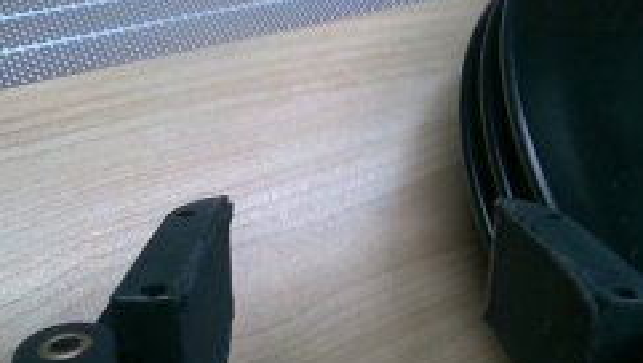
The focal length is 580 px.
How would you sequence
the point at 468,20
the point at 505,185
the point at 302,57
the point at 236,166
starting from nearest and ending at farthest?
the point at 505,185
the point at 236,166
the point at 302,57
the point at 468,20

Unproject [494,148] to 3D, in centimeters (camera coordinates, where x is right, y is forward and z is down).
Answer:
(3.9, 13.3, -0.7)

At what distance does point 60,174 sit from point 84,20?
0.053 meters

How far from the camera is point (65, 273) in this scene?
129 mm

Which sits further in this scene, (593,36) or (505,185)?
(593,36)

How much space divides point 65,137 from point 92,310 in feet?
0.157

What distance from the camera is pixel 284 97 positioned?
170 millimetres

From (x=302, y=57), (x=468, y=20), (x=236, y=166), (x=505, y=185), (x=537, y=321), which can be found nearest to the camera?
(x=537, y=321)

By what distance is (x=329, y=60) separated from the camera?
0.182 metres

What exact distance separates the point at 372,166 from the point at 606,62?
0.084 metres

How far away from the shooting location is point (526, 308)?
0.087 m

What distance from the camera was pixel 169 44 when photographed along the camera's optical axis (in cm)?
17.1

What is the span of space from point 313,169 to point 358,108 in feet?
0.090

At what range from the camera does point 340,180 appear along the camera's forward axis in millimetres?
159

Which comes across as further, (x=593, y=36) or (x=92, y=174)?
(x=593, y=36)

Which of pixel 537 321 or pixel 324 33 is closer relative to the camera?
pixel 537 321

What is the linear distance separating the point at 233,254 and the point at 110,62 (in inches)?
2.67

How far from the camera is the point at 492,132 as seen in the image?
13.5cm

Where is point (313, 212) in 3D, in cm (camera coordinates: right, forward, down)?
(-0.2, 15.2, 0.8)

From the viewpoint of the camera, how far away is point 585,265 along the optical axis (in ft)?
0.258

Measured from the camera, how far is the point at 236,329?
0.430 ft

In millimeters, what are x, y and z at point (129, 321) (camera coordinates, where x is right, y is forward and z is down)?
(-24, 71, 17)
